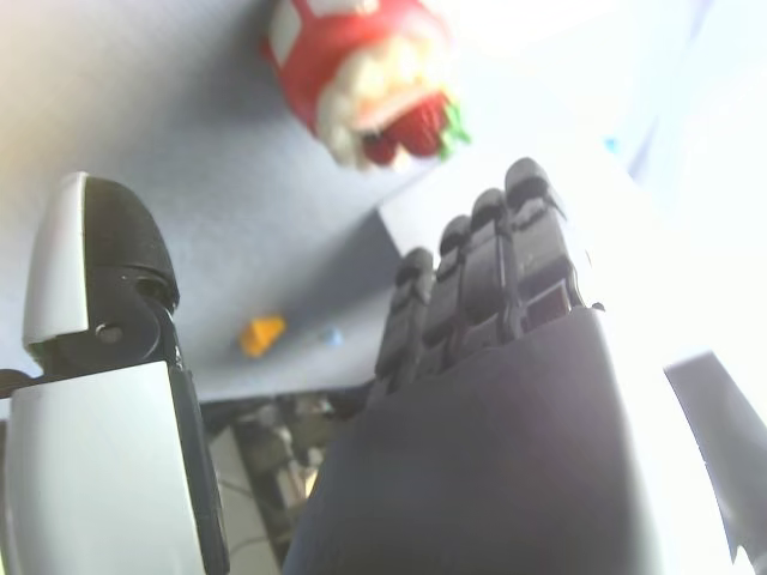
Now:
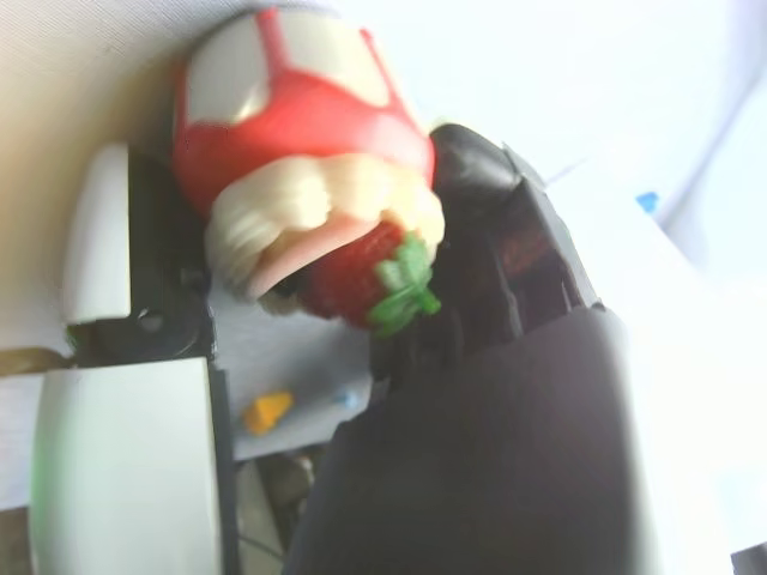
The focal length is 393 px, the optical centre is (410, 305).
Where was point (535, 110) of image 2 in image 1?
[505, 37]
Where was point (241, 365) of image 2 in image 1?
[244, 276]
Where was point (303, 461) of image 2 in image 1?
[282, 431]
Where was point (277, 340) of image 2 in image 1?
[277, 252]
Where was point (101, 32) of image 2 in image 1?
out of view
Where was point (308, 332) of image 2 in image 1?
[305, 247]
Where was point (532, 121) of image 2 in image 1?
[503, 48]
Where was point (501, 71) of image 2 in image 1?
out of view
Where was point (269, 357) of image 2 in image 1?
[268, 271]
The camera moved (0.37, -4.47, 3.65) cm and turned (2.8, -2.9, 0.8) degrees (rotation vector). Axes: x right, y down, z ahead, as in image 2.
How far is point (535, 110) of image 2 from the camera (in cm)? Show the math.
In image 1: (505, 37)
Lens distortion: small
Corrected for the turn = (505, 37) rotated by (-2.8, 2.9, -0.8) degrees = (519, 60)
Shift in y = 60 - 110 = -50 px
Pixels from centre = 60 - 305 = -245 px
Depth = (focal length * move down - pixels from centre * move ahead) / shift = (393 * (-4.47) - (-245) * 3.65) / (-50) = (-1756.71 - (-894.25)) / (-50) = -862.46 / (-50) = 17.2 cm
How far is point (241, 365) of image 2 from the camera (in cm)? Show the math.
In image 1: (244, 276)
Lens distortion: small
Corrected for the turn = (244, 276) rotated by (-2.8, 2.9, -0.8) degrees = (267, 298)
Shift in y = 298 - 365 = -67 px
Pixels from centre = 298 - 305 = -7 px
Depth = (focal length * move down - pixels from centre * move ahead) / shift = (393 * (-4.47) - (-7) * 3.65) / (-67) = (-1756.71 - (-25.55)) / (-67) = -1731.16 / (-67) = 25.8 cm
